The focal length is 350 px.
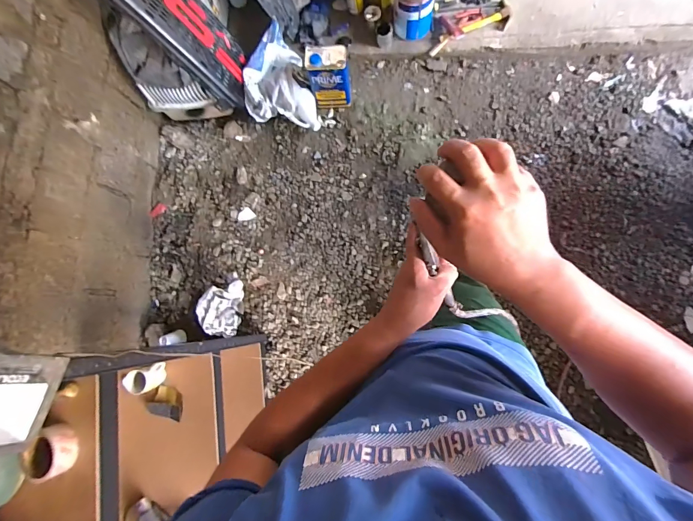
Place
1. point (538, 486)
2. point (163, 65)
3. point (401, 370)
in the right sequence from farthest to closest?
point (163, 65) > point (401, 370) > point (538, 486)

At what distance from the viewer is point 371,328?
0.434 meters

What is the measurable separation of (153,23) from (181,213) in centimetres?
76.6

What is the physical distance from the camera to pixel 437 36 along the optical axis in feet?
5.062

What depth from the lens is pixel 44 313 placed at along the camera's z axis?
3.956 ft

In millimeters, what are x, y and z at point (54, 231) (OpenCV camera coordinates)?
(-1028, -102, 1215)

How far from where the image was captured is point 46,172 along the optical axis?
117.0 cm

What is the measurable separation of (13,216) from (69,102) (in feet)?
1.472

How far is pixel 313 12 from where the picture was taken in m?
1.616

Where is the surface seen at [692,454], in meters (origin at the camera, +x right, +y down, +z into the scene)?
(0.297, 0.166, 0.297)

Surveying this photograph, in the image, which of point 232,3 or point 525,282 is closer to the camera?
point 525,282

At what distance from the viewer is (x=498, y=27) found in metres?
1.504

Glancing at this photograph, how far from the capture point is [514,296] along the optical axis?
0.314m

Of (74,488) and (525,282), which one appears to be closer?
(525,282)

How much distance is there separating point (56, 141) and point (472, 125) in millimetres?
1617

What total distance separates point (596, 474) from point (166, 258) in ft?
5.918

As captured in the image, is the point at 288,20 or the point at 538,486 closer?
the point at 538,486

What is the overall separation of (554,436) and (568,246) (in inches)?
55.38

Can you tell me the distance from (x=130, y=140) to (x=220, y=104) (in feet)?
1.397

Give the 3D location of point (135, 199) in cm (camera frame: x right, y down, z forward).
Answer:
(-98.7, -28.4, 161.3)

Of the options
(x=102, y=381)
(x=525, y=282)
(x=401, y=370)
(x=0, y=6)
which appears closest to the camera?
(x=525, y=282)

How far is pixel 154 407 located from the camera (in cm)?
112.2

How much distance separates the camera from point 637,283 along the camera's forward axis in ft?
4.517
